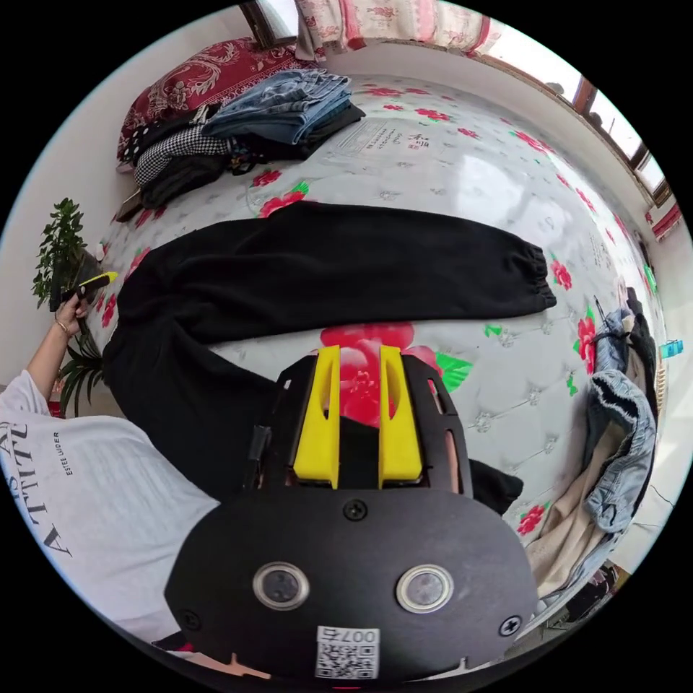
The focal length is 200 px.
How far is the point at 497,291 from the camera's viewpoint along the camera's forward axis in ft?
1.356

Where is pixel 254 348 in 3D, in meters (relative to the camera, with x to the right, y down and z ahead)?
(-0.224, -0.014, 0.446)

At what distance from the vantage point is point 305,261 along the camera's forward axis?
17.61 inches

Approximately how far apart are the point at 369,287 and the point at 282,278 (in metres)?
0.207

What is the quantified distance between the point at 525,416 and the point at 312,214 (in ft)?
2.481

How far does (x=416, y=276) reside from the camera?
1.426 feet

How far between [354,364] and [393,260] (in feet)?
0.860

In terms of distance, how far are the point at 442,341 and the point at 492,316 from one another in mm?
153

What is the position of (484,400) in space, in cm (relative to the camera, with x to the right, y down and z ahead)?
(29.8, 10.2, 38.7)

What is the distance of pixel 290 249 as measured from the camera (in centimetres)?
46.7

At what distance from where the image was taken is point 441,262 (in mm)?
435

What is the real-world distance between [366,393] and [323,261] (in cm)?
31.6

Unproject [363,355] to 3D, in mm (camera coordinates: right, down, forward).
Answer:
(28, 2, 423)

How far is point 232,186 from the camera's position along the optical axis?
0.550m

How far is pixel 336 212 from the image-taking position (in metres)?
0.463

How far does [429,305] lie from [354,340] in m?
0.185

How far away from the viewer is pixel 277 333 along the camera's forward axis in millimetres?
444

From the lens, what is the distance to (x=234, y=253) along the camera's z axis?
0.475 metres
